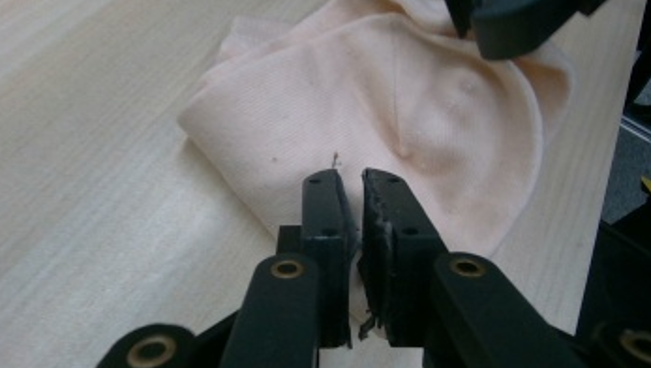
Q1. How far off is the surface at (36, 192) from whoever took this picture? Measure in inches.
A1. About 4.3 in

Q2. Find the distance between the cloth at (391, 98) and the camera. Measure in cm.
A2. About 12.6 cm

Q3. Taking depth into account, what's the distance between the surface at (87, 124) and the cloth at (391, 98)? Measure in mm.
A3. About 92 mm

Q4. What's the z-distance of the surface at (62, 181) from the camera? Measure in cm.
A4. About 11.2 cm

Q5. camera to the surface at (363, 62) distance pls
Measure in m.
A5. About 0.127 m

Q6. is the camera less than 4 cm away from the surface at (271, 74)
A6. No

